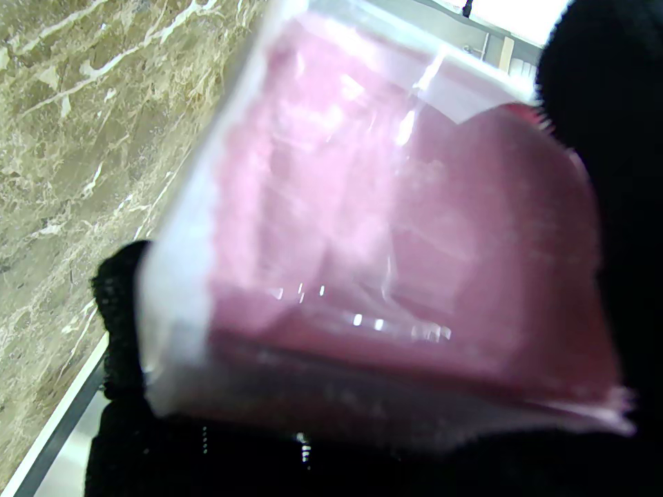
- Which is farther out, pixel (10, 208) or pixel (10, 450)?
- pixel (10, 450)
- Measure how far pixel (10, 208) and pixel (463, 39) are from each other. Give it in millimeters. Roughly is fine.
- 1089 millimetres
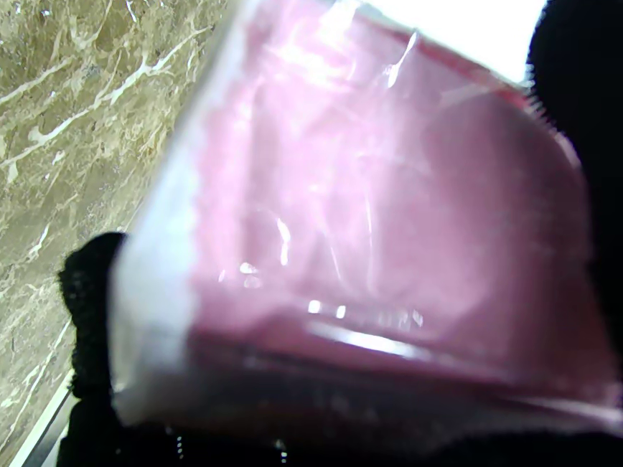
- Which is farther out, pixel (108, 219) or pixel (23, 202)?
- pixel (108, 219)
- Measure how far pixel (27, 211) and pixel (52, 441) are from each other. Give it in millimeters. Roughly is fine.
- 350 millimetres
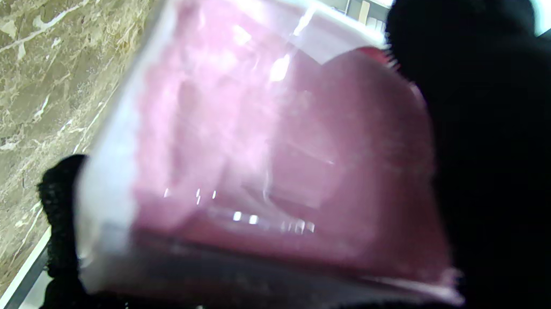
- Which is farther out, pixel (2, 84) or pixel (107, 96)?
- pixel (107, 96)
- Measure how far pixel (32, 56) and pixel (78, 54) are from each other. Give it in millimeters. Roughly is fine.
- 64 millimetres
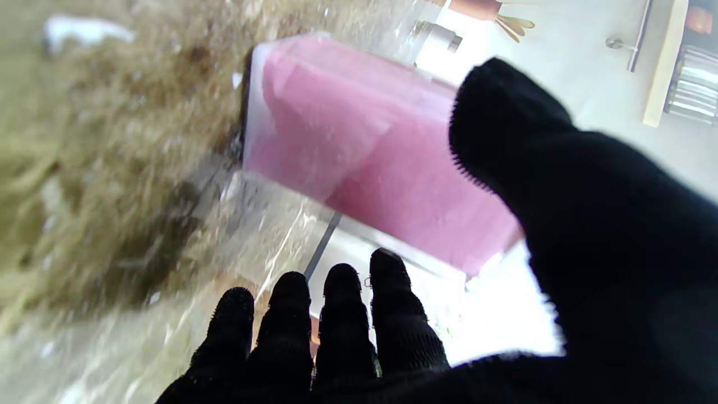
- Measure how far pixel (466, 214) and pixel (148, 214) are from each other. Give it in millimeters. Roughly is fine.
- 101 millimetres
